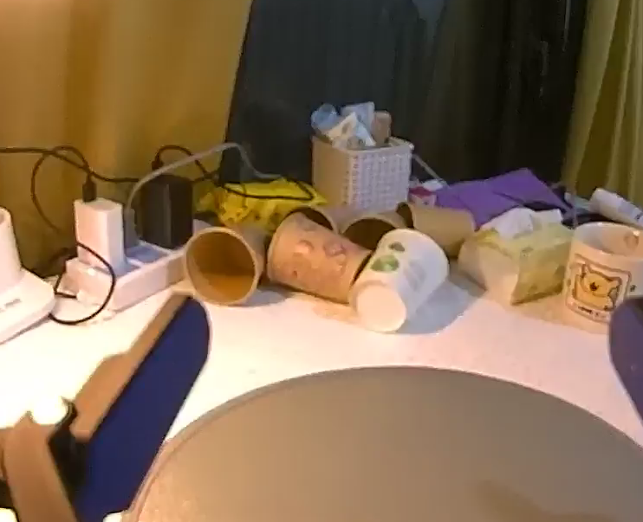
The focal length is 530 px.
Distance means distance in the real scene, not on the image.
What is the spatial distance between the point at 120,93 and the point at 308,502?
392mm

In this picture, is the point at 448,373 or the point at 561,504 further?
the point at 448,373

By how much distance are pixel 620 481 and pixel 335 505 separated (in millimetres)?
172

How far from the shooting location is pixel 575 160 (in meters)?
1.160

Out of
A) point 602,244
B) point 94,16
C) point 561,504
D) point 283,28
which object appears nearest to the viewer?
point 561,504

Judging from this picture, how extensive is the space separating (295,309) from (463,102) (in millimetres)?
963

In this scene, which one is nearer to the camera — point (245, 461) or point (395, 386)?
point (245, 461)

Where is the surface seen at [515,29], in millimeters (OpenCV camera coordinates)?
(452, -540, 1109)

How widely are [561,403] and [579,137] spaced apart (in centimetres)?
97.9

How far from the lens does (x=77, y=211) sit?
46.1 centimetres

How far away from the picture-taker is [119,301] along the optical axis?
1.492 feet

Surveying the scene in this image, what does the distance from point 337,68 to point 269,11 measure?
0.659ft

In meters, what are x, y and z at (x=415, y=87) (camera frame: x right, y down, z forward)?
(0.207, -0.386, 1.131)

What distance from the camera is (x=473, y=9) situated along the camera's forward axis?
118.2 centimetres

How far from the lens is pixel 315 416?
0.349 meters

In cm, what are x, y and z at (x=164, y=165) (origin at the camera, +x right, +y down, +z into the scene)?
(-16.3, -9.2, 52.6)

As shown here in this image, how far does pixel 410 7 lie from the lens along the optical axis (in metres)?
1.019

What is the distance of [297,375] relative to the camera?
1.308 feet

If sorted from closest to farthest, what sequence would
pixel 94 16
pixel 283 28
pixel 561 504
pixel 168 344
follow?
pixel 168 344, pixel 561 504, pixel 94 16, pixel 283 28

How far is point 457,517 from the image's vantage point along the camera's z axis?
0.263m

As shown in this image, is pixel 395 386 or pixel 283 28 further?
pixel 283 28

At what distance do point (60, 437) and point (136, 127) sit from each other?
18.31 inches

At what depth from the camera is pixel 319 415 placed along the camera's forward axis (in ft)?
1.149
